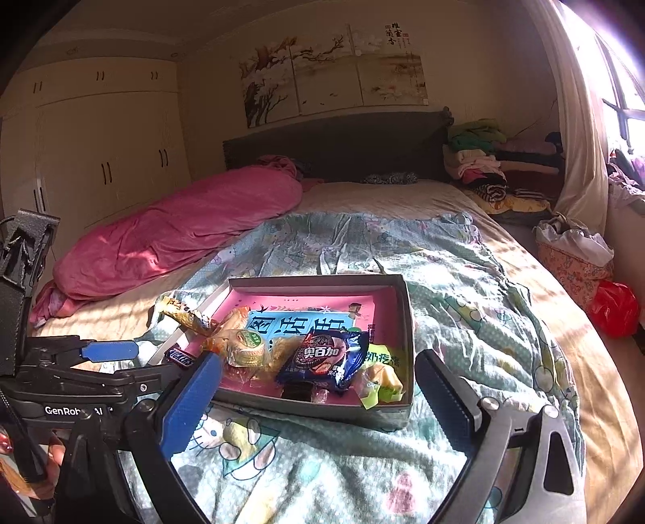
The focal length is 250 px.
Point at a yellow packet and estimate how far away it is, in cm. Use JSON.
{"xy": [187, 317], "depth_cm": 30.7}
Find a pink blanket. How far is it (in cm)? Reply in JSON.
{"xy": [173, 229], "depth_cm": 66.8}
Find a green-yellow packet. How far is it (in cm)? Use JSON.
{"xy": [381, 377], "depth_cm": 19.6}
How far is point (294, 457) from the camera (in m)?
0.18
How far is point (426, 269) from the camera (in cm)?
43.4
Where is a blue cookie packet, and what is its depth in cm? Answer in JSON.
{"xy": [322, 356], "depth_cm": 21.2}
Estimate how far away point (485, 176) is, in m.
1.20
